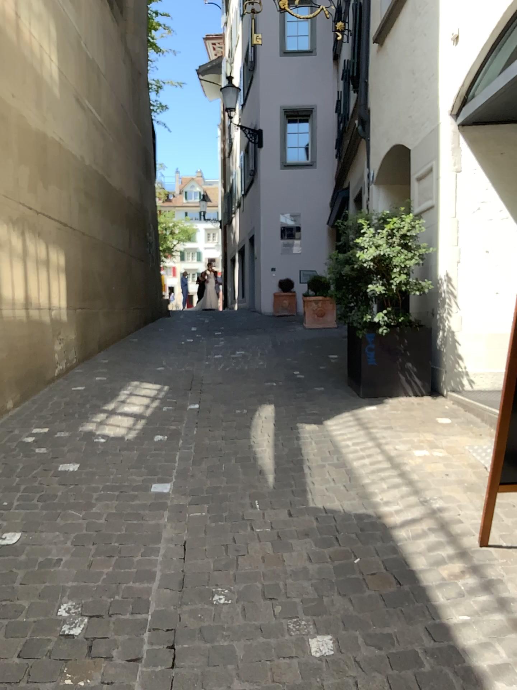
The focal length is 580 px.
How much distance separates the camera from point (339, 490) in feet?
10.2

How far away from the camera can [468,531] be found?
2646 mm

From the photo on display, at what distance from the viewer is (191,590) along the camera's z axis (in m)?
2.29

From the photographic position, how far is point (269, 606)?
2184 mm

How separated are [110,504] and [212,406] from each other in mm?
1976

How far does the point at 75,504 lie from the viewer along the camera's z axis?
9.81ft

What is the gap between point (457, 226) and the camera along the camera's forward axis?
4992 mm

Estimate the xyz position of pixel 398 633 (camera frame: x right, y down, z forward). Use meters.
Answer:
(0.48, 1.00, 1.99)

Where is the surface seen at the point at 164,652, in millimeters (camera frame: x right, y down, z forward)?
(-322, 1045, 1957)

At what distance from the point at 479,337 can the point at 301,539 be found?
296 cm

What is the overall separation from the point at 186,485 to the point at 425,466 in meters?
1.39

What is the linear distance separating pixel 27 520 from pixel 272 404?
249 cm

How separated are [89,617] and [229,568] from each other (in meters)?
0.59

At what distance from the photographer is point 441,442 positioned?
3.72 m

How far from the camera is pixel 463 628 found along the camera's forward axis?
6.57 ft

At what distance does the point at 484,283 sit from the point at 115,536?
3.66m

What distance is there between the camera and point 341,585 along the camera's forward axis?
2287 millimetres

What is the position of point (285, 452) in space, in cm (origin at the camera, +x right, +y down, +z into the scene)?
(17, 71, 373)
